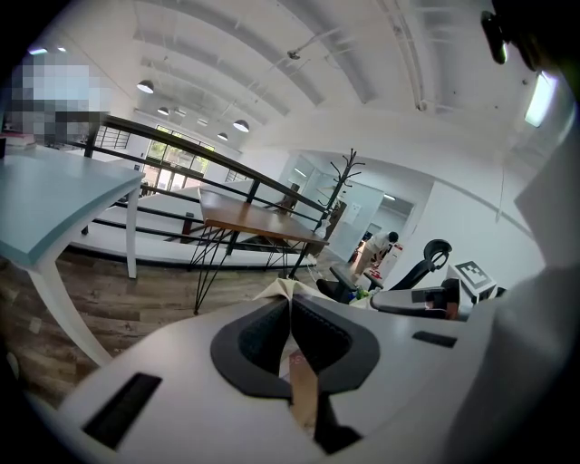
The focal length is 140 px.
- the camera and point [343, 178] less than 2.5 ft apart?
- no
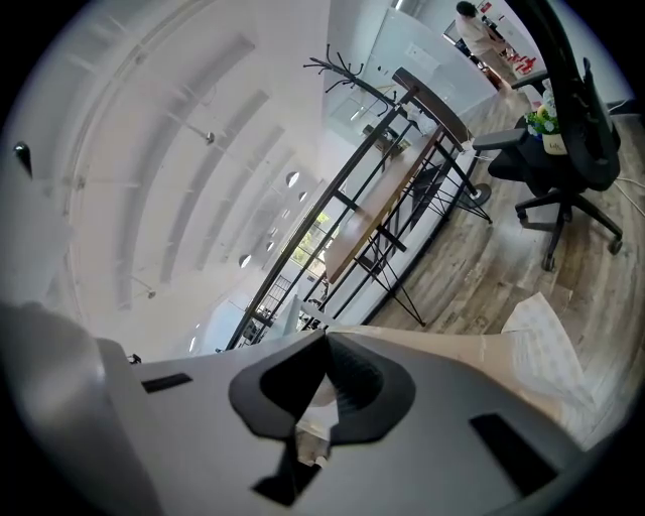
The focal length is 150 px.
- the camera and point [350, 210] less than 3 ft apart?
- no
